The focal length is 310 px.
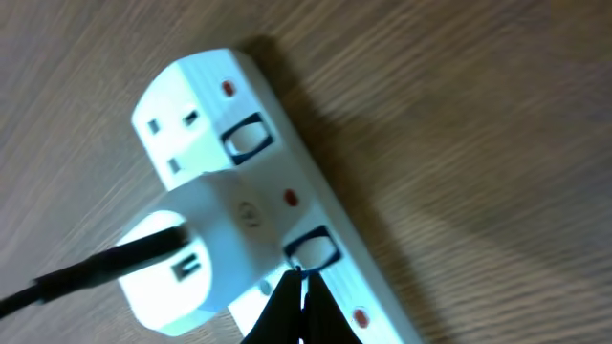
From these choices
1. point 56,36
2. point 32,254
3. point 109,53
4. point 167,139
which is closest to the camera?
point 167,139

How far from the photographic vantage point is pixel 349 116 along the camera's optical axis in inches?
5.22

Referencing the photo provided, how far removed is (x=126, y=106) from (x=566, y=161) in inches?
8.75

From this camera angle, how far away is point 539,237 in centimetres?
10.8

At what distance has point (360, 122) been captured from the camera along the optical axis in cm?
13.1

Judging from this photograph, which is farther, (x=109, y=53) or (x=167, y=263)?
(x=109, y=53)

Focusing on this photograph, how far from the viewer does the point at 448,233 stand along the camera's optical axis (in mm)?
121

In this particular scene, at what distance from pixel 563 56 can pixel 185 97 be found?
5.57 inches

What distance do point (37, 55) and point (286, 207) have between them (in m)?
0.24

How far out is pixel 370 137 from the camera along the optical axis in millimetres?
130

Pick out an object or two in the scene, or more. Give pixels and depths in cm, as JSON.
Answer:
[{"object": "rocker switch", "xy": [314, 250], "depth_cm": 12.3}, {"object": "white adapter", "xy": [186, 258], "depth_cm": 10.2}]

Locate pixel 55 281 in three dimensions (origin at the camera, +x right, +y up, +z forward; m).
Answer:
(-0.063, -0.028, 0.079)

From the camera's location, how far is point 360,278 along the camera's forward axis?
121mm

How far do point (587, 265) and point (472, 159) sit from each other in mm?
50

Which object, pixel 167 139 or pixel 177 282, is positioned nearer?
pixel 177 282

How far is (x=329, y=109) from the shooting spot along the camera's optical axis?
5.36 inches

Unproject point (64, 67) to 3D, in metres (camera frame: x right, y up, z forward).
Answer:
(-0.169, 0.073, 0.218)

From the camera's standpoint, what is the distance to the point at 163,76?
0.467 ft
